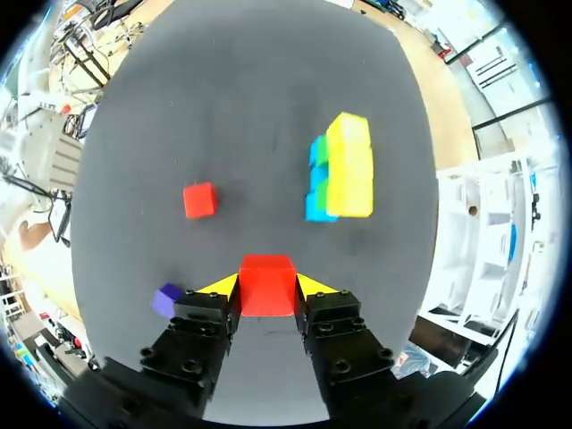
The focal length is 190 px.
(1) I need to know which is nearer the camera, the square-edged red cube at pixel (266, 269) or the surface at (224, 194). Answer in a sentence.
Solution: The square-edged red cube at pixel (266, 269) is nearer the lens.
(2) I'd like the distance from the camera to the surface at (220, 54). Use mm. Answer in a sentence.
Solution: I'd estimate 227 mm.
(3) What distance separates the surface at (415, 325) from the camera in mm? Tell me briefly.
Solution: Approximately 259 mm.
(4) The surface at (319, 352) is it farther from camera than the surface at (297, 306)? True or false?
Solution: False.
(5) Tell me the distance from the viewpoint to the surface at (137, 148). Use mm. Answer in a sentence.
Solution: The camera is 205 mm from the surface at (137, 148).
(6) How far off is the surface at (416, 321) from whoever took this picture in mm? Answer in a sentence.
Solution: The surface at (416, 321) sits about 259 mm away.
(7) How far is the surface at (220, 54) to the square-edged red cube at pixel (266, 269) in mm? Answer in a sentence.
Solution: It's about 329 mm.
